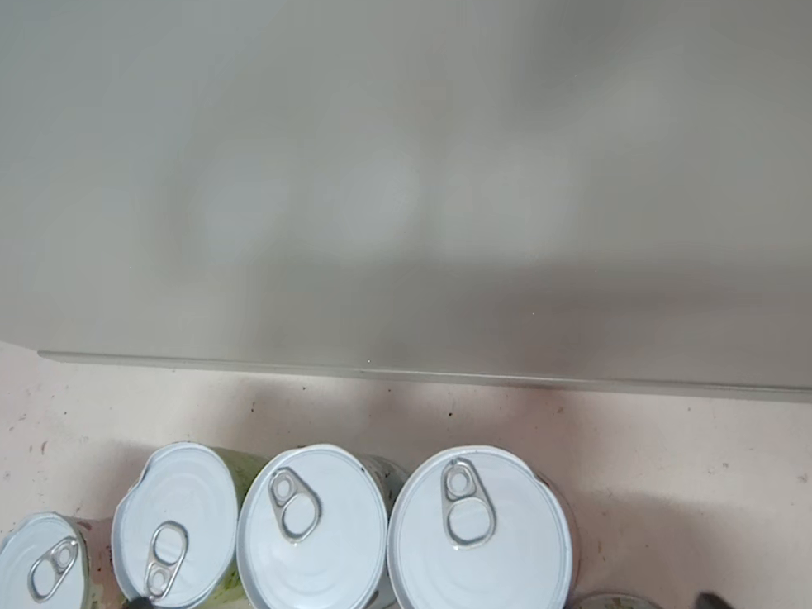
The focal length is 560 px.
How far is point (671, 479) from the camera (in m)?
0.259
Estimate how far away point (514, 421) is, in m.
0.291
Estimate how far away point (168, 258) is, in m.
0.178
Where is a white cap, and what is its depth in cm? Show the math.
Position in the image: (481, 536)
Edges: (388, 554), (572, 554)
Size in the image = 572 - 388 = 184 px
Real size ≈ 7.4 cm
Depth = focal length * real size / size in the image = 560 * 7.4 / 184 = 22.5 cm
